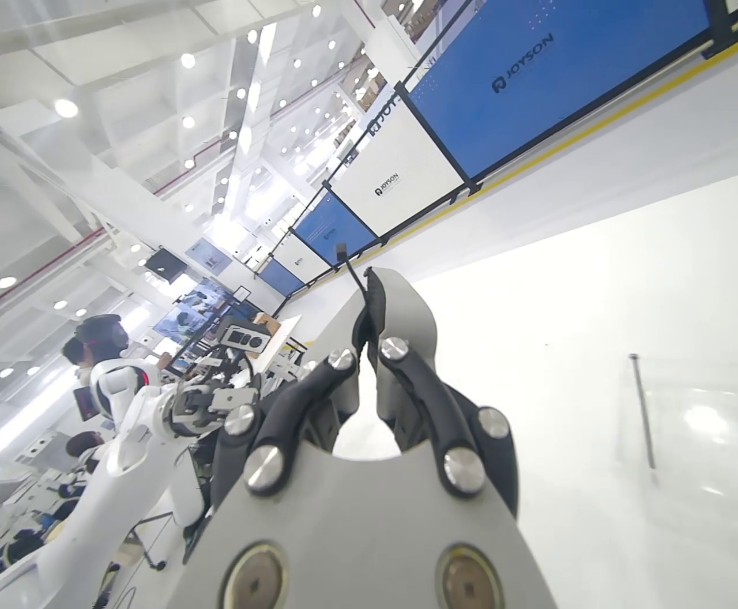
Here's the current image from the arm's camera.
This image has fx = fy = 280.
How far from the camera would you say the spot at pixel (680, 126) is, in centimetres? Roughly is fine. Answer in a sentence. The camera sees the spot at pixel (680, 126) at a depth of 126 centimetres.
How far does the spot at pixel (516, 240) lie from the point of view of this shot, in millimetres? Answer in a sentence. The spot at pixel (516, 240) has a depth from the camera of 1613 millimetres.
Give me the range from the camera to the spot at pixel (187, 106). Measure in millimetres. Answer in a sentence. Seen from the camera, the spot at pixel (187, 106) lies at a depth of 4379 millimetres.
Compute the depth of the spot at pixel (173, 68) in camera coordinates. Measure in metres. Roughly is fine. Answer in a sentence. The z-distance from the camera to the spot at pixel (173, 68) is 4.00 metres.
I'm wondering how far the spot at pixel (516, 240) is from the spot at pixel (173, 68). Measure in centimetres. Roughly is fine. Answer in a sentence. The 3D distance between the spot at pixel (173, 68) and the spot at pixel (516, 240) comes to 562 centimetres.
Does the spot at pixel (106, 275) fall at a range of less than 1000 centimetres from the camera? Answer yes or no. Yes
